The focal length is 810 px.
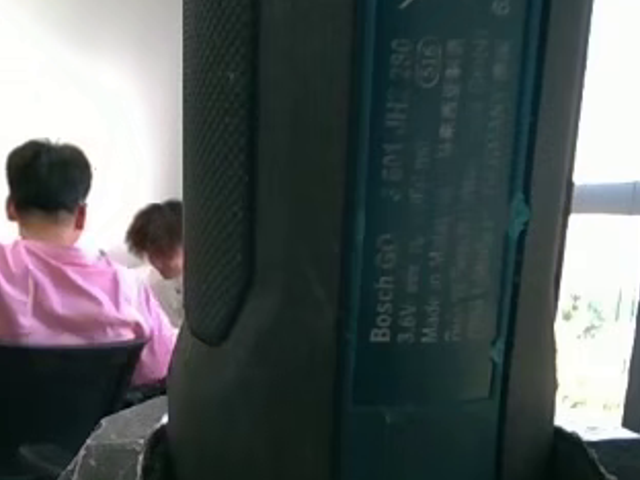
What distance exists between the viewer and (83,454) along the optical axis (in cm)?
7.4

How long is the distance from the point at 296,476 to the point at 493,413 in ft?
0.06

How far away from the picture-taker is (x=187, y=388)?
7.2 cm

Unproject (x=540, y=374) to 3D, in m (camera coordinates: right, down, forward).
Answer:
(0.020, 0.012, 0.071)

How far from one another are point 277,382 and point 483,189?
0.02 m

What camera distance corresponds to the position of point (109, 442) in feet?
0.25

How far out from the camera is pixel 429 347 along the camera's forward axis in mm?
66

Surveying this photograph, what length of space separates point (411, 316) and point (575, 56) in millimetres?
24

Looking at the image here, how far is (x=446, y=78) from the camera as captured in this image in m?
0.06

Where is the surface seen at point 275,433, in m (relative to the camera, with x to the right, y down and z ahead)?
(-0.004, 0.017, 0.067)

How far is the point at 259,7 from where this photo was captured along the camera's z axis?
65 mm

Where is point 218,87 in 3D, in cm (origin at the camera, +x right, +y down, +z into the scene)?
(-0.8, -1.2, 6.6)

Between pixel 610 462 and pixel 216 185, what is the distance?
0.140 ft

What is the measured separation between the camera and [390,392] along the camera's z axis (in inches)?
2.58

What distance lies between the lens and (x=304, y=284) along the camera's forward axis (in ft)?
0.21

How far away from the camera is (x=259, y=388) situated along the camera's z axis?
2.65 inches

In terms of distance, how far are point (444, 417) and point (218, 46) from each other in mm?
36

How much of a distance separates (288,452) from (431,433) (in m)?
0.01
